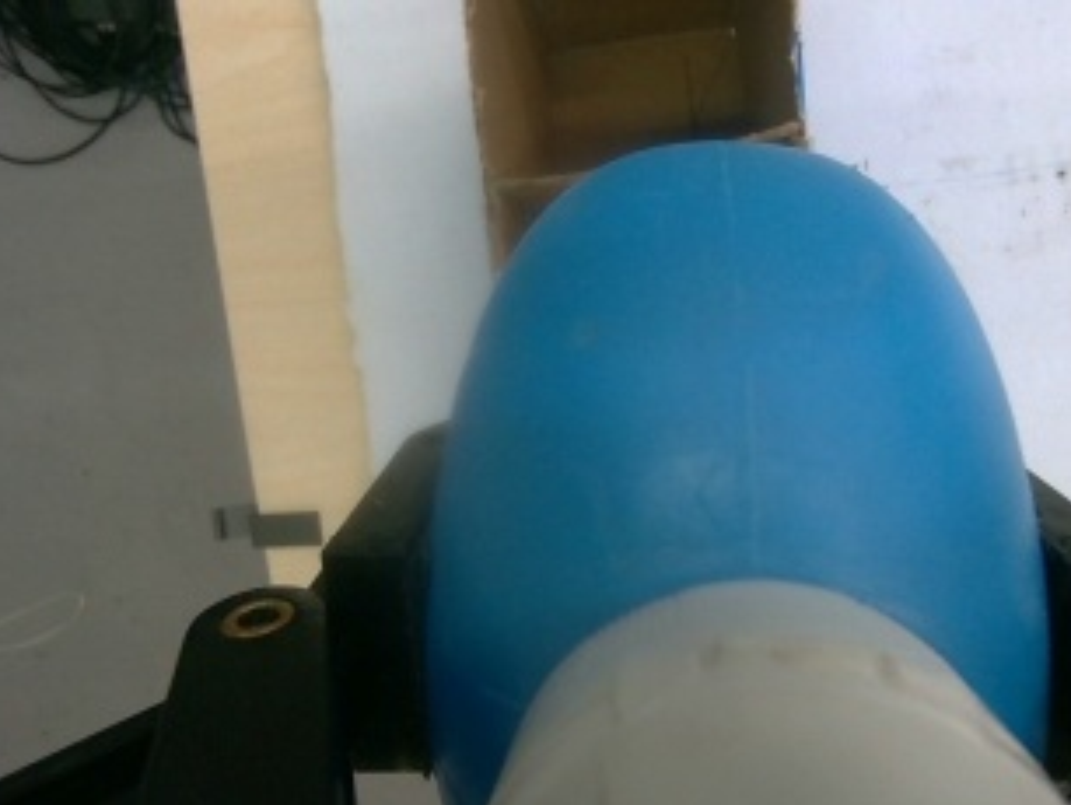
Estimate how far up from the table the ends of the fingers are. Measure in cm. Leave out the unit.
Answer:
29.9
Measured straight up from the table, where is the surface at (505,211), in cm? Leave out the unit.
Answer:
17.1
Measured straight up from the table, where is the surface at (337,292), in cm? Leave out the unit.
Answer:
0.0
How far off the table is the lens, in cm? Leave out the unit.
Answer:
41.0
